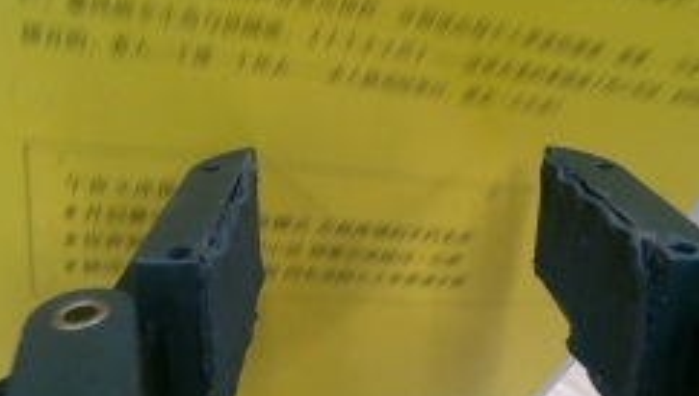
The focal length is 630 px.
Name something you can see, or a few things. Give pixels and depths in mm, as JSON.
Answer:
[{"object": "printed cover", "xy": [385, 39], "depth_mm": 105}]

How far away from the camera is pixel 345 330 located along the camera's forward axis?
151 mm

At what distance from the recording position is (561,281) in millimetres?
91

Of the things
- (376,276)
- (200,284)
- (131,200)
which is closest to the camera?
(200,284)

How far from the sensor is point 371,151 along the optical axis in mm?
119

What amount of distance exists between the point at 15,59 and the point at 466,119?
0.078 meters

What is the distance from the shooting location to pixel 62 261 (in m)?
0.127

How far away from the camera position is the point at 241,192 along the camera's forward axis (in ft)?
0.281

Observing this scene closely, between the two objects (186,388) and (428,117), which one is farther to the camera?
(428,117)

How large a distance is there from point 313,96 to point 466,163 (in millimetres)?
35

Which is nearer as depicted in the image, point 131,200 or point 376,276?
point 131,200

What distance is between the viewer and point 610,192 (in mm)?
82

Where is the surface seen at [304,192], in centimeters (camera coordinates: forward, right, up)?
(12.3, -0.9, 0.1)

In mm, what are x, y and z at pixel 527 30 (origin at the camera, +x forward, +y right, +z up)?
(108, 31, 29)

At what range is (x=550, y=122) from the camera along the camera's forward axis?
122mm

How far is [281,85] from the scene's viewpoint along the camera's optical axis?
10.7cm

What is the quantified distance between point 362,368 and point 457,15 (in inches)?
3.70

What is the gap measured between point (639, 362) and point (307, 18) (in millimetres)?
68
